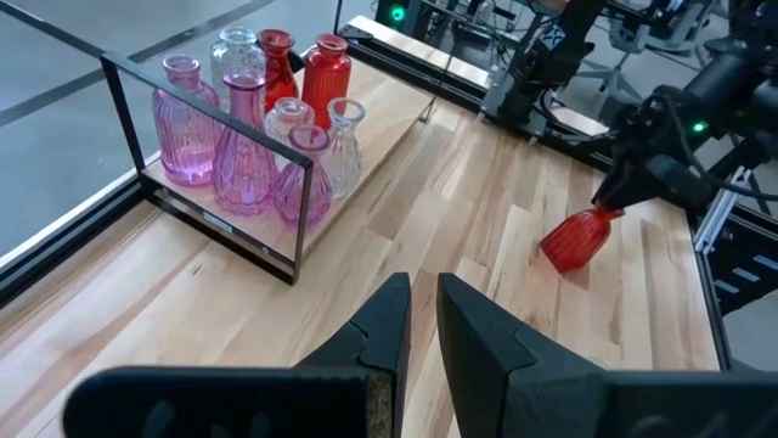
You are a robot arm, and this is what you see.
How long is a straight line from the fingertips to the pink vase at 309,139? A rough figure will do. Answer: Around 0.27 m to the pink vase at 309,139.
